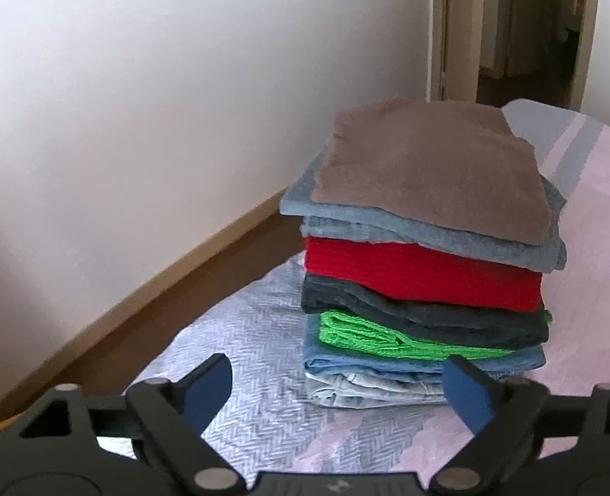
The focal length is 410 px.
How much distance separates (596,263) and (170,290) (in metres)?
1.345

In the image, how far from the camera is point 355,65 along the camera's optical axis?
1.705 m

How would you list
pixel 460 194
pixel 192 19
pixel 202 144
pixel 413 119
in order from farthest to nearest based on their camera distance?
pixel 202 144 → pixel 192 19 → pixel 413 119 → pixel 460 194

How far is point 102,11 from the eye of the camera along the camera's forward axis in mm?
884

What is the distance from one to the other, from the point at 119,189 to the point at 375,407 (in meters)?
1.041

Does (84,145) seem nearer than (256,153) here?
Yes

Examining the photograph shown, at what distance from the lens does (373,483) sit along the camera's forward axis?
0.192 ft

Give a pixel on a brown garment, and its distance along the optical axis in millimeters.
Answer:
(429, 168), 350 millimeters

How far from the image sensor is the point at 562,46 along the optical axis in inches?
125.27

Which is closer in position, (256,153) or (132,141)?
(132,141)

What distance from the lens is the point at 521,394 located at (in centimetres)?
8.7

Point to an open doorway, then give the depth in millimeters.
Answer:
(523, 2), 2512 millimeters

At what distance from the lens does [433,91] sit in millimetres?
2189

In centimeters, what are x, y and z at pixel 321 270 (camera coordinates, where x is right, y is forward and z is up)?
(1.6, 39.4, -2.2)

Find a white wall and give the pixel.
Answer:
(69, 129)

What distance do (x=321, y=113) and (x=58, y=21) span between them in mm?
1138

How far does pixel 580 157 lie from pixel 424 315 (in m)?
0.797

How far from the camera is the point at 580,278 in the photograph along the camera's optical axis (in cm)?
58.6

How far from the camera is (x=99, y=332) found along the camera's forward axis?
1.314 meters

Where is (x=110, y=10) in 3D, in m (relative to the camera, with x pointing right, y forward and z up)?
(-0.536, 0.900, 0.643)
